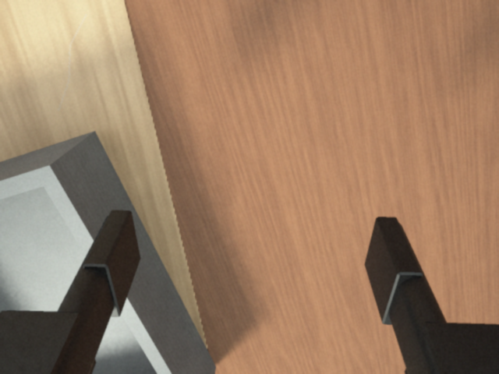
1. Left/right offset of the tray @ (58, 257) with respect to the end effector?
left by 0.100 m
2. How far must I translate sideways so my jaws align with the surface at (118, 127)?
left by 0.060 m
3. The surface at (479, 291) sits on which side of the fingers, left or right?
right
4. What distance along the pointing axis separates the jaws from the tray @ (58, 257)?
~0.044 m
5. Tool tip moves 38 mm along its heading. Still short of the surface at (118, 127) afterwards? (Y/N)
Y
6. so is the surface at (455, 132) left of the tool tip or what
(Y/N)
N
